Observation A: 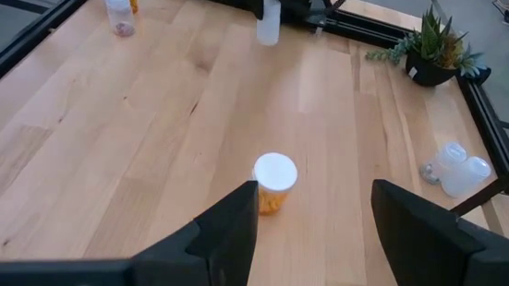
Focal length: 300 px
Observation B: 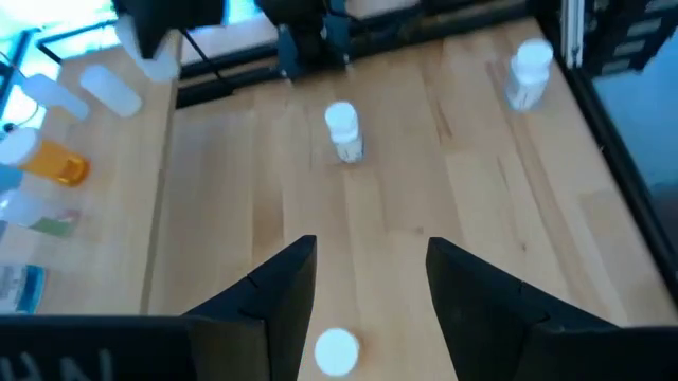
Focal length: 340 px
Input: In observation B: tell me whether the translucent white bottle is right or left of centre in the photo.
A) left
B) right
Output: A
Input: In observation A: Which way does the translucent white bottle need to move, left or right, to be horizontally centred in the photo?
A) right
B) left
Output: B
